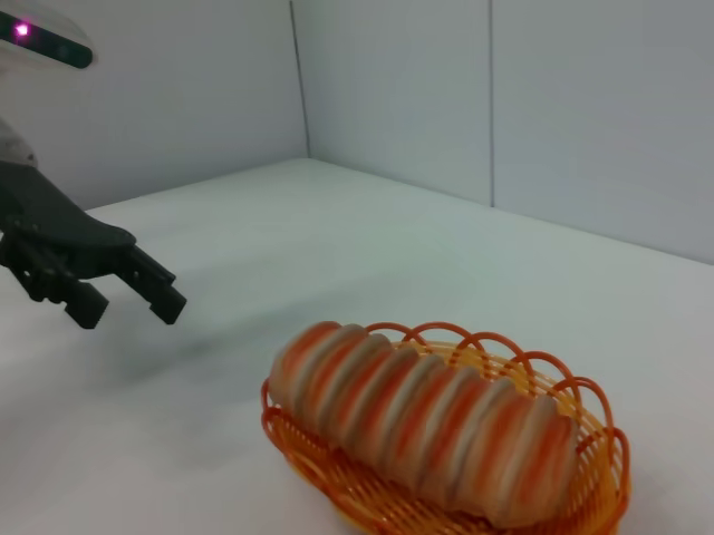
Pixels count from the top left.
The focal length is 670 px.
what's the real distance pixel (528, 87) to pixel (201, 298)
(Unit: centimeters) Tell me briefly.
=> Best guess: 34.8 centimetres.
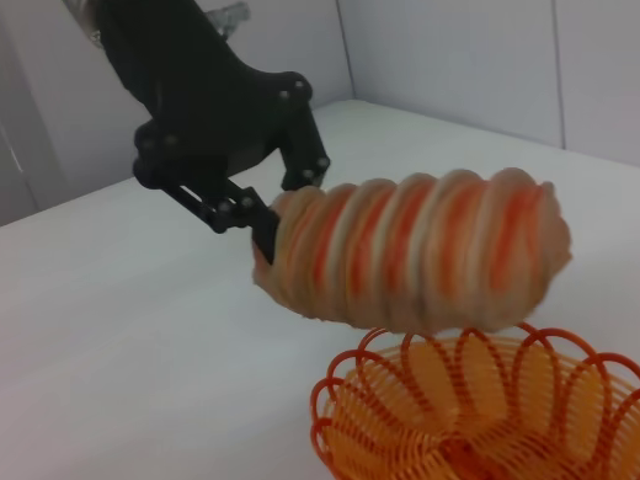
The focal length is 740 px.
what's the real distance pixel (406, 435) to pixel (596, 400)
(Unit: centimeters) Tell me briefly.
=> Best guess: 9.4 centimetres.
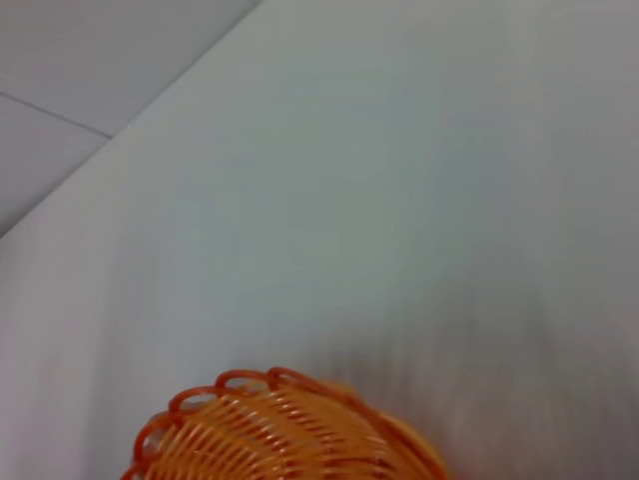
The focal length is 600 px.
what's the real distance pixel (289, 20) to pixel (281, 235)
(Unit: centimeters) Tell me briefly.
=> Best guess: 14.3 centimetres.
